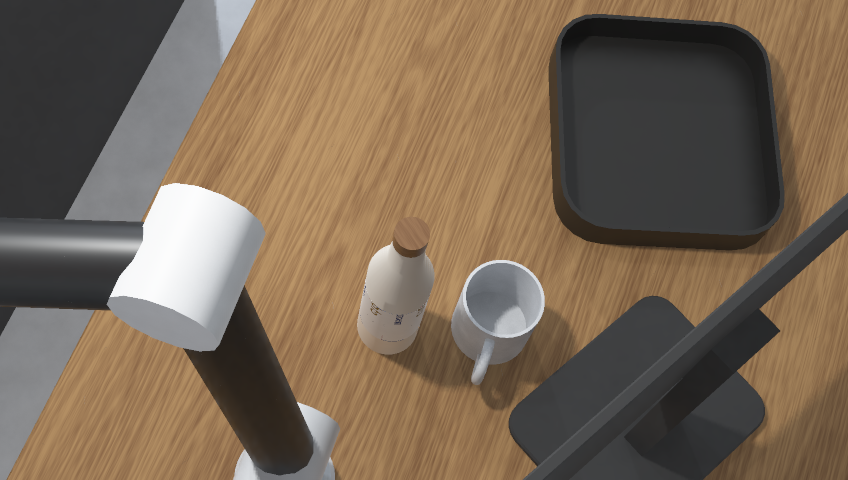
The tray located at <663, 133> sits one hundred forty-two centimetres from the camera.
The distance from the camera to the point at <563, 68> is one hundred forty-three centimetres.
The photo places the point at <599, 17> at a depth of one hundred forty-two centimetres.
